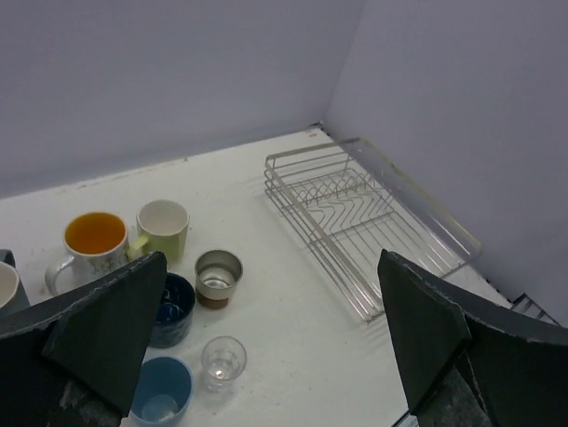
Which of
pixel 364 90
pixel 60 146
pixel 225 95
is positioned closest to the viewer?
pixel 60 146

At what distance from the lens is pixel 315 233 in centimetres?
80.7

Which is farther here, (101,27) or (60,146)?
(60,146)

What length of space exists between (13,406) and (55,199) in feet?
2.46

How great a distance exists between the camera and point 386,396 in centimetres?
59.1

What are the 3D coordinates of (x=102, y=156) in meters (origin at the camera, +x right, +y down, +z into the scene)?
(-0.382, -0.121, 0.767)

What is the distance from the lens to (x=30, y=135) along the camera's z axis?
2.146ft

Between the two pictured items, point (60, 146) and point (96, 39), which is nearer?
point (96, 39)

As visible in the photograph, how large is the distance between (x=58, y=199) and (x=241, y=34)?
496mm

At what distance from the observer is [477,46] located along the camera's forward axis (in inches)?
29.34

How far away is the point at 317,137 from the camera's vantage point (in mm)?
1083

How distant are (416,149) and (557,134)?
0.31 m

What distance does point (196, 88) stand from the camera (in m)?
0.79

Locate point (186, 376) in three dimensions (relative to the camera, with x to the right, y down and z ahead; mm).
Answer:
(-122, 205, 454)

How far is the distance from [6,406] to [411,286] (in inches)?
4.07

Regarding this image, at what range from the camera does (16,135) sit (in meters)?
0.64

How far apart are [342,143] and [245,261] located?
454mm

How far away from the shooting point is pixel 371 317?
68.5 centimetres

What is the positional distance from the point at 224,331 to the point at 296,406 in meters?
0.16

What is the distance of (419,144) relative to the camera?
916 millimetres

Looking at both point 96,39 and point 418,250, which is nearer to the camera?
point 96,39

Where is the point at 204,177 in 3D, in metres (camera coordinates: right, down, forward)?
(-0.184, -0.083, 0.846)

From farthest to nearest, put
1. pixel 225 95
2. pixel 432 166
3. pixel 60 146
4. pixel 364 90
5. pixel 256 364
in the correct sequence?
pixel 364 90
pixel 432 166
pixel 225 95
pixel 60 146
pixel 256 364
